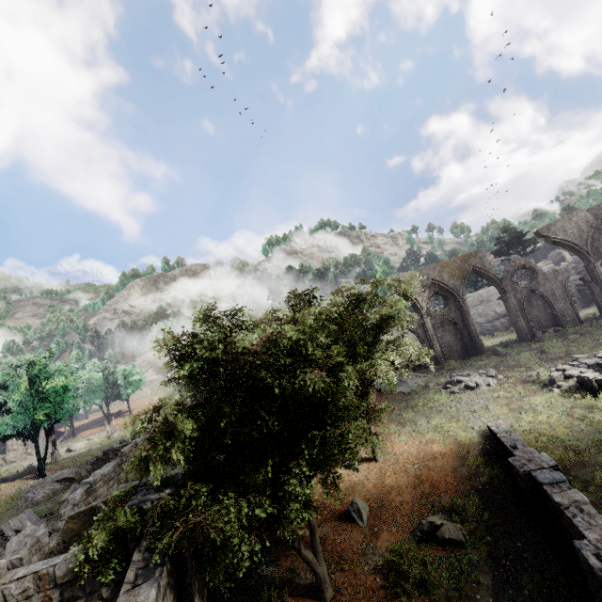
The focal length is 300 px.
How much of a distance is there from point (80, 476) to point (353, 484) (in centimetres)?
2275

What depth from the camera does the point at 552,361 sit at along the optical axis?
71.3ft

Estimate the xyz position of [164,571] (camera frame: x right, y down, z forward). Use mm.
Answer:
(-3114, 6152, 6848)

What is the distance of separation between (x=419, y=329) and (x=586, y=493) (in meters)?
19.6

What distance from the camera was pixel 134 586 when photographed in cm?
646

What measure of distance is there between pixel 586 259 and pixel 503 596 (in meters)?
31.1

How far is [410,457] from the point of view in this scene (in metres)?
15.9

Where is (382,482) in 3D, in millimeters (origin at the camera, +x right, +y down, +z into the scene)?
(3953, 8798, 14625)

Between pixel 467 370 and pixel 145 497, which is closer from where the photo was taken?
pixel 145 497

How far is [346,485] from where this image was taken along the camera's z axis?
15.1 m

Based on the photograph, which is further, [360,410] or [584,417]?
[584,417]

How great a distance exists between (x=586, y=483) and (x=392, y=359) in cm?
879

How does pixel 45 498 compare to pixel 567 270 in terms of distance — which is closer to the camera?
pixel 45 498

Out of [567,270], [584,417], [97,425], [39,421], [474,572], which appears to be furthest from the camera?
[97,425]

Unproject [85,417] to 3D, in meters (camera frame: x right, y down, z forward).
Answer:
(-50.29, 27.06, 70.12)

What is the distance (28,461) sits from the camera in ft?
132

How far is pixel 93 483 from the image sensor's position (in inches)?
695

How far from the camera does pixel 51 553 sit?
43.4ft

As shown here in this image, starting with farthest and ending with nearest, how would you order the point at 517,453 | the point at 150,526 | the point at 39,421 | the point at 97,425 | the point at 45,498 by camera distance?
1. the point at 97,425
2. the point at 39,421
3. the point at 45,498
4. the point at 517,453
5. the point at 150,526

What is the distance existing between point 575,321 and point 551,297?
278 cm

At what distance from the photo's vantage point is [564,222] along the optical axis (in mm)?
28641

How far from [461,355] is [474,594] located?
23418mm

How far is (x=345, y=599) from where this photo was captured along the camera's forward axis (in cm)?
966
